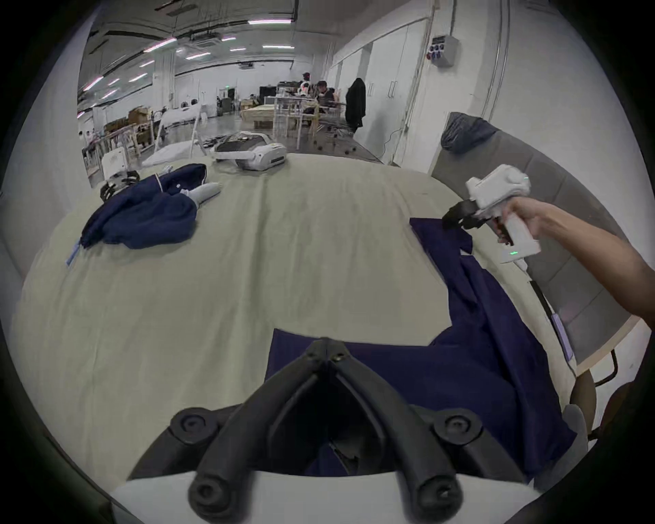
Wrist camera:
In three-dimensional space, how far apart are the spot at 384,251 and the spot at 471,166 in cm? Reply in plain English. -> My estimate is 70.3 cm.
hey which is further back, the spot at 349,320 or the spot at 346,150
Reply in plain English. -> The spot at 346,150, it's more distant.
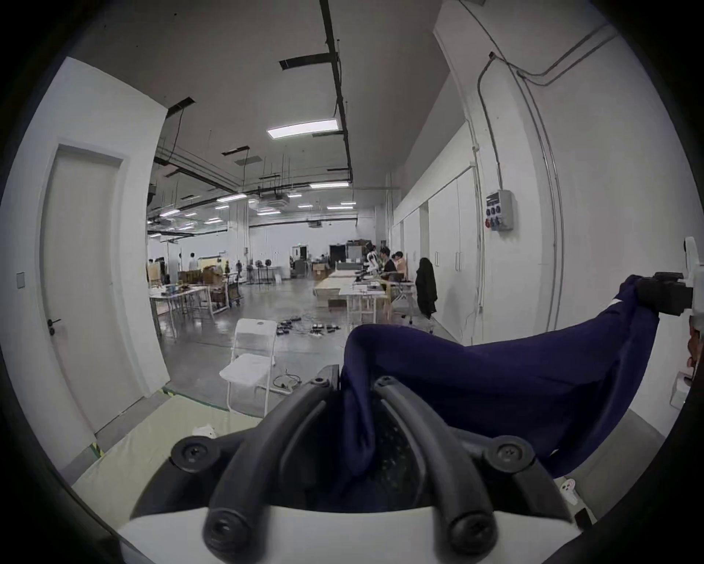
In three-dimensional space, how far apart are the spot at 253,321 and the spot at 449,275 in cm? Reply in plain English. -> My estimate is 278.8 cm.
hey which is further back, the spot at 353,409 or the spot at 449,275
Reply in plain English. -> The spot at 449,275, it's more distant.
